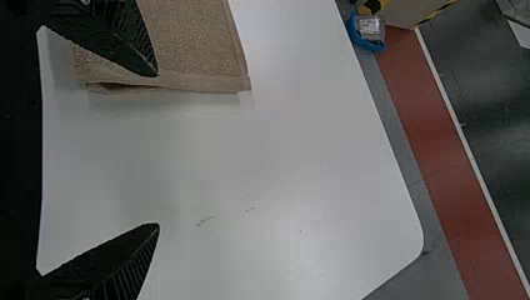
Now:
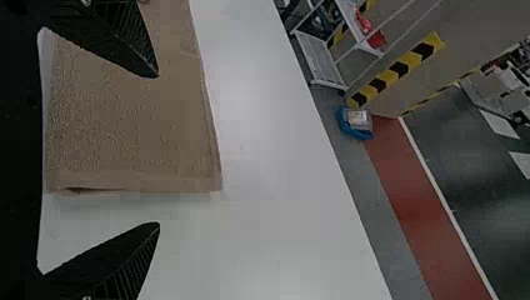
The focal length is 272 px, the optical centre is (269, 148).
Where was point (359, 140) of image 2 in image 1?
[369, 51]
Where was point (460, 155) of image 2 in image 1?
[477, 70]
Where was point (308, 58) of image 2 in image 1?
out of view
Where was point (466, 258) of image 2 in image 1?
[468, 167]
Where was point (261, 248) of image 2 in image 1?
[269, 79]
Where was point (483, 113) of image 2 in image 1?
[511, 24]
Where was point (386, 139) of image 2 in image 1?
[399, 51]
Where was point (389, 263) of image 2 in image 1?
hidden
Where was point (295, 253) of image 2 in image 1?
[301, 89]
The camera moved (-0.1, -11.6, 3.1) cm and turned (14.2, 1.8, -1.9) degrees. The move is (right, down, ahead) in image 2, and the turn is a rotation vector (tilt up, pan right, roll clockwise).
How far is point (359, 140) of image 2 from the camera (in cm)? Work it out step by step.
Same point in image 1: (369, 51)
Lens distortion: small
With the camera's turn undone = (369, 51) rotated by (-14.2, -1.8, 1.9) degrees = (356, 126)
Parallax in y = 126 - 140 = -14 px
Pixels from centre = 126 - 148 = -22 px
Depth = (focal length * move down - pixels from centre * move ahead) / parallax = (272 * (-11.6) - (-22) * 3.1) / (-14) = (-3155.2 - (-68.2)) / (-14) = -3087 / (-14) = 220.5 cm
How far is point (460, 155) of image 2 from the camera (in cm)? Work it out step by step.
Same point in image 1: (477, 70)
Lens distortion: small
With the camera's turn undone = (477, 70) rotated by (-14.2, -1.8, 1.9) degrees = (458, 147)
Parallax in y = 147 - 155 = -8 px, too small to triangulate
Estimated depth ≈ 340.1 cm
